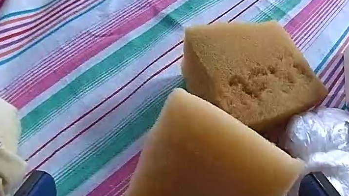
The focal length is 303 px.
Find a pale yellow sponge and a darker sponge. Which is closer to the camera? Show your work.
Pale yellow sponge: at (204, 189), depth ≈ 10.1 cm
Darker sponge: at (253, 70), depth ≈ 15.1 cm
Comparison: 10.1 < 15.1
Closer to the camera: pale yellow sponge
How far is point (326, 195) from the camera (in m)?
0.090
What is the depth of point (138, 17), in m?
0.212
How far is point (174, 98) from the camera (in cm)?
11.0
